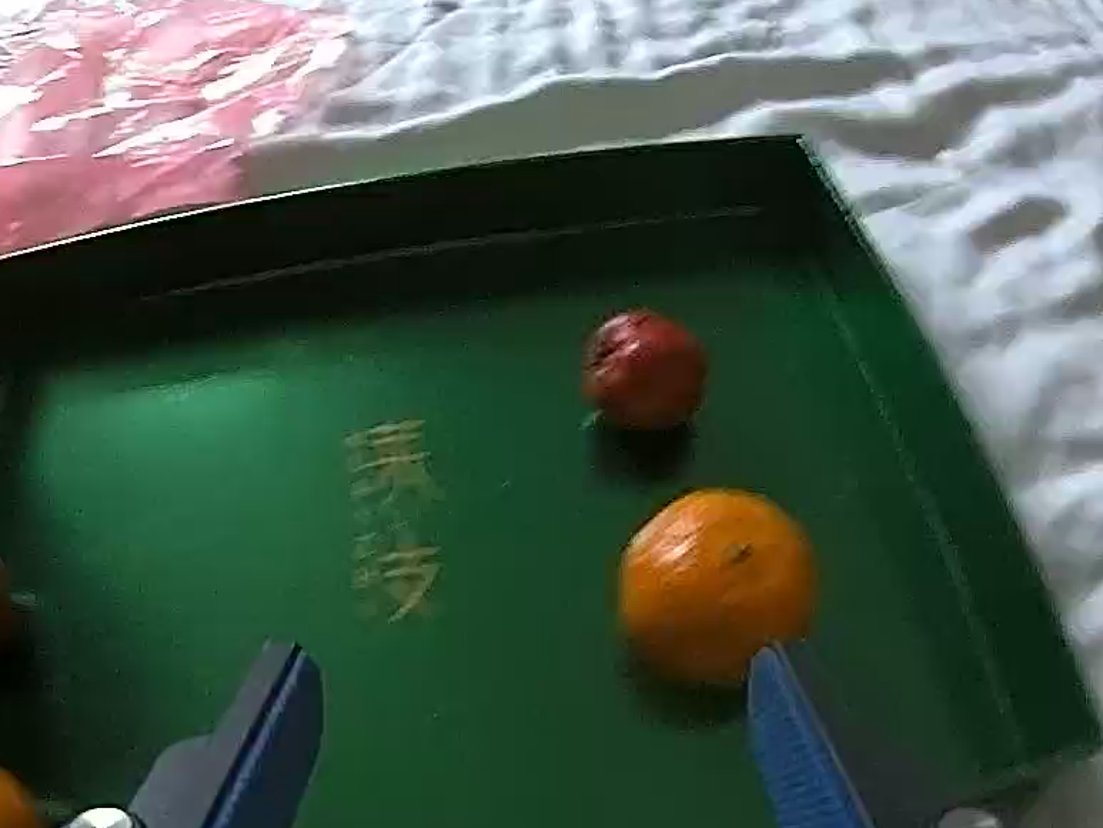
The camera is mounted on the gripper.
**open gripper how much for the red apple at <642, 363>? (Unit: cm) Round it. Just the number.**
3

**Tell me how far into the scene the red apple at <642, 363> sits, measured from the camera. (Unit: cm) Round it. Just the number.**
23

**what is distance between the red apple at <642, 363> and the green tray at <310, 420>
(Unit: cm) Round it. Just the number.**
10

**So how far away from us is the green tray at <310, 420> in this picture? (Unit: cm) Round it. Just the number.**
25

